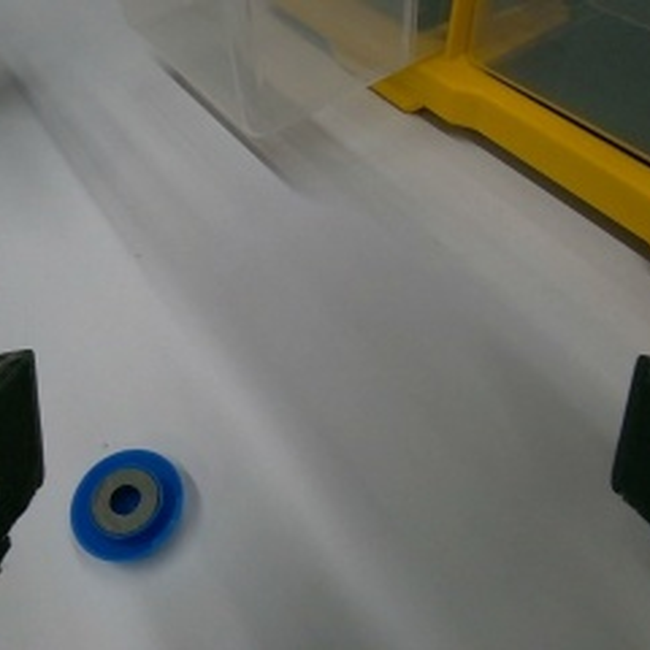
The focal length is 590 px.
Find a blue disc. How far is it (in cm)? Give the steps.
Location: (125, 507)
Opposite edges: (71, 506), (182, 506)
Size in the image = 182 - 71 = 111 px
Physical size ≈ 2.9 cm
Distance = focal length · physical size / size in the image = 590 · 2.9 / 111 = 15.4 cm
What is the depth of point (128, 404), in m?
0.175
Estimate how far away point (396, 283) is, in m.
0.192
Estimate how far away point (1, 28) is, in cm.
32.9
